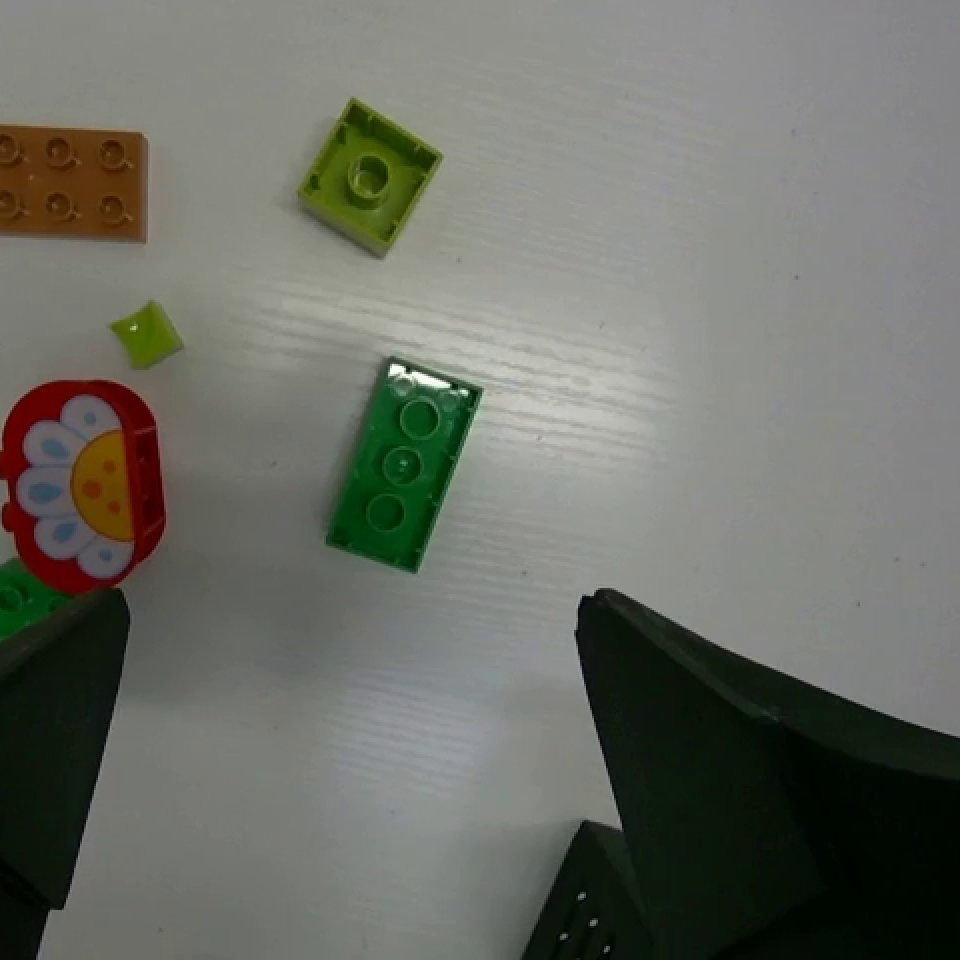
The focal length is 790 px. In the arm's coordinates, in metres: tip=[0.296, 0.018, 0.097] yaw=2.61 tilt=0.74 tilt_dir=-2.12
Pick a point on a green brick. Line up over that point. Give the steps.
Green brick: pixel (405, 461)
Going straight down, the gripper lands at: (346, 518)
Offset right in the picture ≈ 0.020 m
Offset up in the picture ≈ 0.017 m
Picture right, in the arm's axes = (cos(yaw), sin(yaw)) = (cos(2.61), sin(2.61)) = (-0.862, 0.507)
Picture up, in the arm's axes = (-sin(yaw), cos(yaw)) = (-0.507, -0.862)
Move = offset right * picture right + offset up * picture up = 0.020 * (-0.862, 0.507) + 0.017 * (-0.507, -0.862) = (-0.026, -0.005) m
Goal = tip + move = (0.296, 0.018) + (-0.026, -0.005) = (0.270, 0.013) m
Distance to move = sqrt((-0.026)^2 + (-0.005)^2) = 0.026 m
Lined up before moving (within 0.02 m)? 0.026 >= 0.02, so no
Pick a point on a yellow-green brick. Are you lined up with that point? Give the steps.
Yellow-green brick: pixel (371, 179)
Going straight down, the gripper lands at: (346, 518)
Offset right in the picture ≈ 0.008 m
Offset up in the picture ≈ 0.105 m
Picture right, in the arm's axes = (cos(yaw), sin(yaw)) = (cos(2.61), sin(2.61)) = (-0.862, 0.507)
Picture up, in the arm's axes = (-sin(yaw), cos(yaw)) = (-0.507, -0.862)
Move = offset right * picture right + offset up * picture up = 0.008 * (-0.862, 0.507) + 0.105 * (-0.507, -0.862) = (-0.060, -0.086) m
Goal = tip + move = (0.296, 0.018) + (-0.060, -0.086) = (0.236, -0.068) m
Distance to move = sqrt((-0.060)^2 + (-0.086)^2) = 0.105 m
Lined up (within 0.02 m)? 0.105 >= 0.02, so no
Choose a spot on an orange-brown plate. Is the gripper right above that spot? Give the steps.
Orange-brown plate: pixel (41, 179)
Going straight down, the gripper lands at: (346, 518)
Offset right in the picture ≈ -0.092 m
Offset up in the picture ≈ 0.105 m
Picture right, in the arm's axes = (cos(yaw), sin(yaw)) = (cos(2.61), sin(2.61)) = (-0.862, 0.507)
Picture up, in the arm's axes = (-sin(yaw), cos(yaw)) = (-0.507, -0.862)
Move = offset right * picture right + offset up * picture up = -0.092 * (-0.862, 0.507) + 0.105 * (-0.507, -0.862) = (0.026, -0.137) m
Goal = tip + move = (0.296, 0.018) + (0.026, -0.137) = (0.322, -0.119) m
Distance to move = sqrt(0.026^2 + (-0.137)^2) = 0.139 m
Lined up (within 0.02 m)? 0.139 >= 0.02, so no
